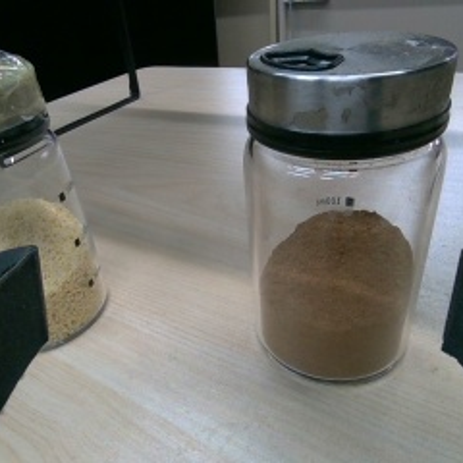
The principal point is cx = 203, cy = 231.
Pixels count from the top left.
[request] so where's the metal shaker lid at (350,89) relative to the camera? x, y, z please, in m, axes x right, y down, z forward.
[reply] 0.034, -0.033, 0.096
[request] Camera-frame coordinates of the brown stuff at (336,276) (x right, y down, z forward), in m?
[reply] 0.039, 0.013, 0.125
